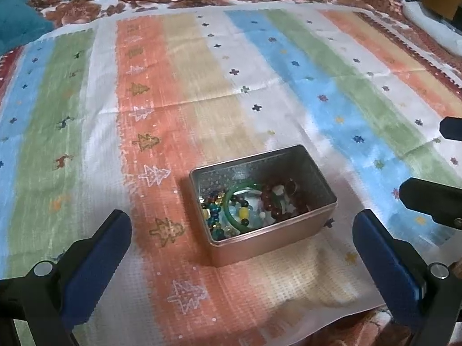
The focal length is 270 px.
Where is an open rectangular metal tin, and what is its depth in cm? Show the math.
Location: (319, 184)
Edges: (249, 155), (277, 248)
Span in the image = √((277 - 249)² + (248 - 155)²) = 97 px
Real span ≈ 11.1 cm
Distance from the camera = focal length · real span / span in the image = 270 · 11.1 / 97 = 30.9 cm
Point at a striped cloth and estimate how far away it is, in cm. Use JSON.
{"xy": [165, 93], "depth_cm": 47.8}
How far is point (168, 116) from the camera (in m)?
0.44
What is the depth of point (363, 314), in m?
0.19
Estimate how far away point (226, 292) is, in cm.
25.5
